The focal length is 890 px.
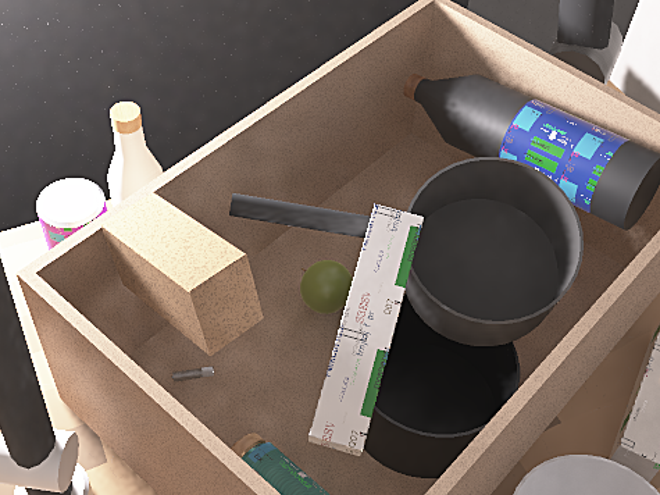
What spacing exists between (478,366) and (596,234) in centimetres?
25.1

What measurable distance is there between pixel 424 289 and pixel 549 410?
0.616 ft

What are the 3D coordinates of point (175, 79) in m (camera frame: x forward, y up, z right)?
(1.459, 0.275, -0.254)

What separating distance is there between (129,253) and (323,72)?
31.4 centimetres

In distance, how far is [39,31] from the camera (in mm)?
1279

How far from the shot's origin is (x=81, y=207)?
97.0 centimetres

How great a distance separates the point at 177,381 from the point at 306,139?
0.307m

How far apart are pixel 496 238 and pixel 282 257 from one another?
10.71 inches

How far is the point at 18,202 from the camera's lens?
4.913 ft

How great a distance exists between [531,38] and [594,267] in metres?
1.738

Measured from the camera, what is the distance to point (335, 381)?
758mm

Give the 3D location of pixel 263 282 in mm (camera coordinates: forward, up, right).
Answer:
(1053, -42, -79)

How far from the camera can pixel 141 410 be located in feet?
2.454

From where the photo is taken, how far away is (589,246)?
3.668 feet

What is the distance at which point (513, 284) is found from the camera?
923 mm

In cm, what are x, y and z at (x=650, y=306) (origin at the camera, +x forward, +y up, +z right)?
(106.8, -7.1, 38.4)

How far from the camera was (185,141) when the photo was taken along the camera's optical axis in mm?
1570

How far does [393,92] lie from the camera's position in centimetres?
112.0
